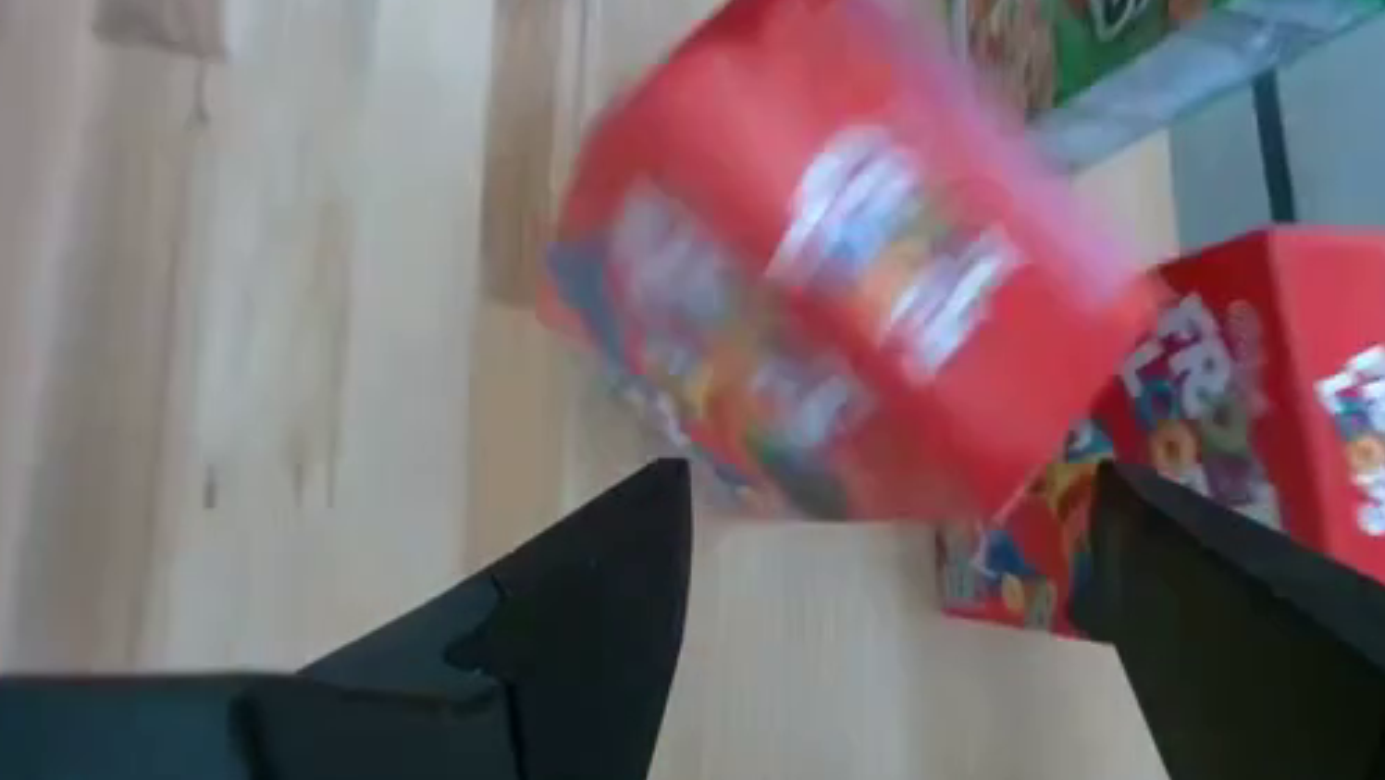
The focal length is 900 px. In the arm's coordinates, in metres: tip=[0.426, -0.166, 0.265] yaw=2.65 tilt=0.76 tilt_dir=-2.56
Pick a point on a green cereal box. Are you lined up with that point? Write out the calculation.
Green cereal box: at (1114, 34)
Going straight down, the gripper lands at: (879, 504)
Offset right in the image ≈ 0.084 m
Offset up in the image ≈ 0.116 m
Image right, in the arm's axes = (cos(yaw), sin(yaw)) = (cos(2.65), sin(2.65)) = (-0.882, 0.472)
Image up, in the arm's axes = (-sin(yaw), cos(yaw)) = (-0.472, -0.882)
Move = offset right · image right + offset up · image up = 0.084 · (-0.882, 0.472) + 0.116 · (-0.472, -0.882) = (-0.129, -0.063) m
Target = tip + move = (0.426, -0.166) + (-0.129, -0.063) = (0.297, -0.229) m
Length of the move = √((-0.129)² + (-0.063)²) = 0.144 m
Lined up (within 0.02 m)? 0.144 ≥ 0.02, so no
